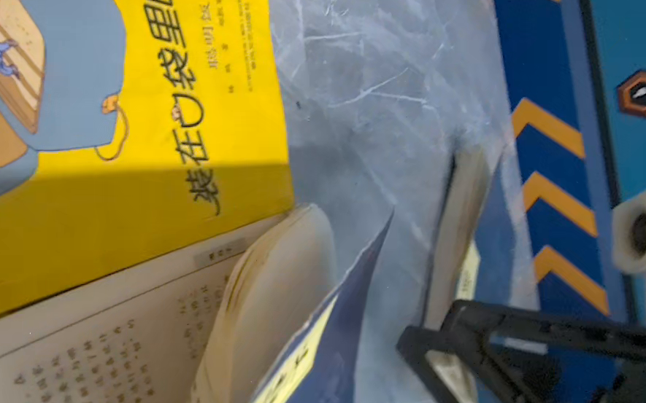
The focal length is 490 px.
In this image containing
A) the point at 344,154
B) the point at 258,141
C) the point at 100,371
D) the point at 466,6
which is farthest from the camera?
the point at 466,6

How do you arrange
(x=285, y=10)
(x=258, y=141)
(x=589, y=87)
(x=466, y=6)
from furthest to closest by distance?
(x=589, y=87) → (x=466, y=6) → (x=285, y=10) → (x=258, y=141)

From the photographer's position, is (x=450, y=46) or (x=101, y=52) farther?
(x=450, y=46)

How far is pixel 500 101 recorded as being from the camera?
57.1cm

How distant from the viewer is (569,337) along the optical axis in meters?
0.19

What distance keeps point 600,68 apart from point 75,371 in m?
0.62

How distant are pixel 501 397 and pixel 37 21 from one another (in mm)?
191

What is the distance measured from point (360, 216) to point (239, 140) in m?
0.12

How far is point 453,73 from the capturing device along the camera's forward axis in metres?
0.47

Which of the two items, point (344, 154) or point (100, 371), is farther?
point (344, 154)

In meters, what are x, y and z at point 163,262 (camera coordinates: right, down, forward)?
(-0.063, 0.022, 0.183)

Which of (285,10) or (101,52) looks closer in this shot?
(101,52)

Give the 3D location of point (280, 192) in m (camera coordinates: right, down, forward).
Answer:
(-0.022, -0.004, 0.232)

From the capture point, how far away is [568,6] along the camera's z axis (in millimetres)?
617

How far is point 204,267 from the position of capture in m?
0.20

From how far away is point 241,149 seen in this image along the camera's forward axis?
0.698ft

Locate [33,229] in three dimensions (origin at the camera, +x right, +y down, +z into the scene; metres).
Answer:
(-0.087, 0.008, 0.133)

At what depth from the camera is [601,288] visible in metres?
0.63

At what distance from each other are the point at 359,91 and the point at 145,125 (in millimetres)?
187

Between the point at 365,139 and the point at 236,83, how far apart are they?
13.6 centimetres

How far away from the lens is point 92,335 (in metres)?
0.16

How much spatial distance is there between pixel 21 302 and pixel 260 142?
0.12 meters

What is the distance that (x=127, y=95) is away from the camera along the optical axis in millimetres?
165
